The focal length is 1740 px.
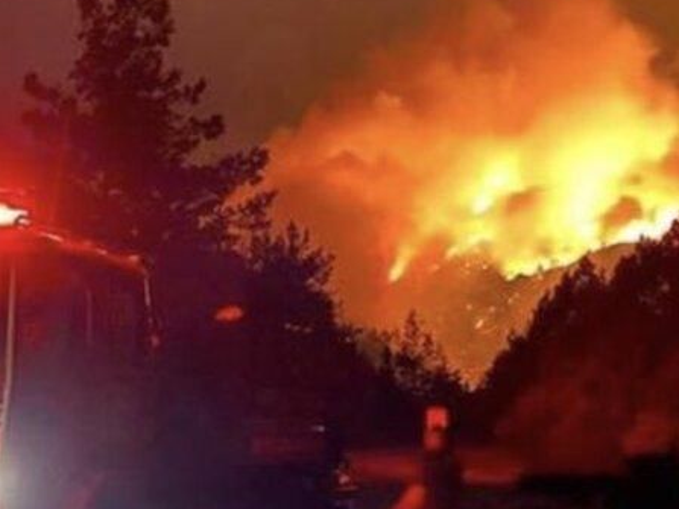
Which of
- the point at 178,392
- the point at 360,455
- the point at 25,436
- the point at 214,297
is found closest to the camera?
the point at 25,436

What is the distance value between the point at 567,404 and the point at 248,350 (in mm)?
31062

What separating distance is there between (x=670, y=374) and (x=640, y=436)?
6196 millimetres

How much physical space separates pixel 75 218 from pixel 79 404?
47.0 metres

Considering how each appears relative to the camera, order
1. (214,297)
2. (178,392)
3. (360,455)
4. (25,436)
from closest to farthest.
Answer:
(25,436) → (178,392) → (214,297) → (360,455)

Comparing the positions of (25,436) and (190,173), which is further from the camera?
(190,173)

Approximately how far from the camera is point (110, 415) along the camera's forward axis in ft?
32.0

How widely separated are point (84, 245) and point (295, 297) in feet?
216

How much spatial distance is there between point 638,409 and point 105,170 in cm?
2888

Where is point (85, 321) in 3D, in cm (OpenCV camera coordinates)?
(-144, 38, 991)

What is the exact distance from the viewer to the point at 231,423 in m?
11.5

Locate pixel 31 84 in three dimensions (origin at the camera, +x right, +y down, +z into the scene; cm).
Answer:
(-1104, -609, 6220)

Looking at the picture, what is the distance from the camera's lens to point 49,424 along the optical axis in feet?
29.9

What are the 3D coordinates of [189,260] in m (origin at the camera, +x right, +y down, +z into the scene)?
(-5.22, 0.21, 60.52)

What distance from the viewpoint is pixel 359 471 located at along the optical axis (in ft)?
169

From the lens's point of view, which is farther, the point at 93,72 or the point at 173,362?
the point at 93,72

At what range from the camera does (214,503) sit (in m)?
11.3

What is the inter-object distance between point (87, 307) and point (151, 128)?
5220 centimetres

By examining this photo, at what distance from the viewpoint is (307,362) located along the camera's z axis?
241ft

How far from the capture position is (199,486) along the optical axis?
36.1ft

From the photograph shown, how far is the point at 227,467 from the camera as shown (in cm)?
1141

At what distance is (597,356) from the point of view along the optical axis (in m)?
42.9

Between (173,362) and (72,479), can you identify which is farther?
(173,362)
